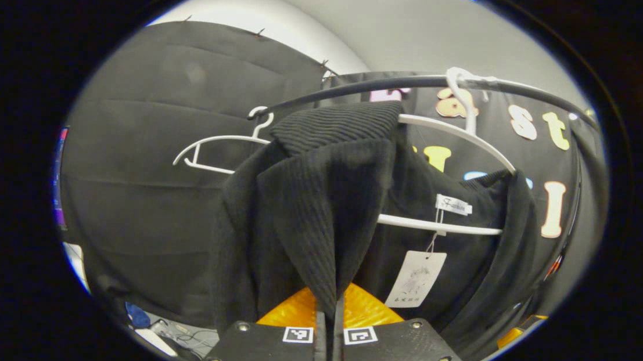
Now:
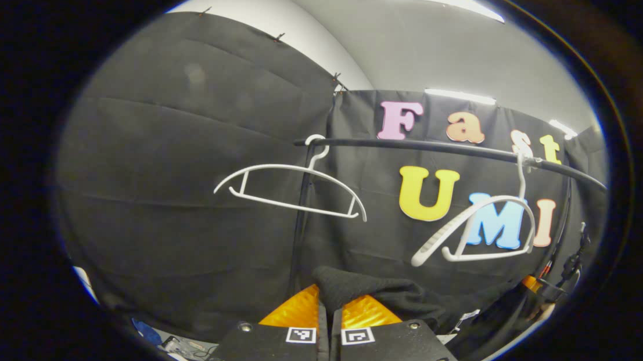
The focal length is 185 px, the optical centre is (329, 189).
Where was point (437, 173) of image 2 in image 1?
[426, 150]
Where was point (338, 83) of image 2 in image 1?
[327, 70]
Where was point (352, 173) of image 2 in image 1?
hidden
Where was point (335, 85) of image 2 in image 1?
[324, 72]
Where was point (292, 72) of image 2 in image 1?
[275, 61]
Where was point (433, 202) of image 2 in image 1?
hidden
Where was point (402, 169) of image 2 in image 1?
hidden
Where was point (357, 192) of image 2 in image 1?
hidden
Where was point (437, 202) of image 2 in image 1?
hidden
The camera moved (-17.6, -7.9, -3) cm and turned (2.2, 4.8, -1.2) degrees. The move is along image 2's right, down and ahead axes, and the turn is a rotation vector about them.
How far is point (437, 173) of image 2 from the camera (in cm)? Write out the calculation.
Match in image 1: (426, 150)
Lens distortion: too large to triangulate
Estimated depth ≈ 89.2 cm
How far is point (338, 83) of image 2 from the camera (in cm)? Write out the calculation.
Match in image 1: (327, 70)
Lens distortion: too large to triangulate
Estimated depth ≈ 132.5 cm
